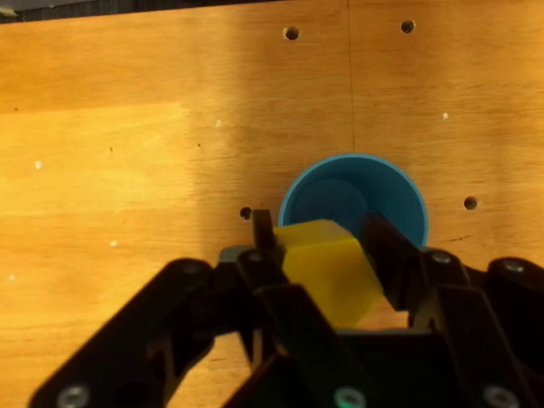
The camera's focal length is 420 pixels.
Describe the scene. A black robotic gripper holds a yellow object close to a blue cup. They are above a light brown wooden surface with several small dark holes in it.
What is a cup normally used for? Holding drinks.
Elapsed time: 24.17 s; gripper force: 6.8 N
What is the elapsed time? 24.17 s
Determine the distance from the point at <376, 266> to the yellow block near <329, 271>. approx. 0.9 inches
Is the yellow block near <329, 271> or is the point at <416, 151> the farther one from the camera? the point at <416, 151>
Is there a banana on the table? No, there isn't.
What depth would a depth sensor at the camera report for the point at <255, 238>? approx. 5.7 inches
